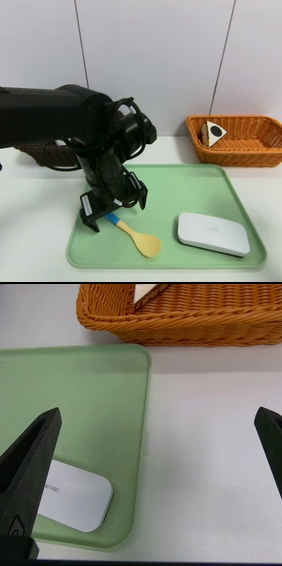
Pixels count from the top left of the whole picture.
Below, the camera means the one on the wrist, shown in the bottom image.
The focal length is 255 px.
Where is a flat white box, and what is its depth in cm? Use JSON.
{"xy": [78, 497], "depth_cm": 27.7}
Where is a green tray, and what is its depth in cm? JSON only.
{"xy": [39, 381], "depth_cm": 38.5}
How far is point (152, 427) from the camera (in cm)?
32.4
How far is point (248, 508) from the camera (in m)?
0.27
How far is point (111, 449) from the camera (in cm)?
32.1
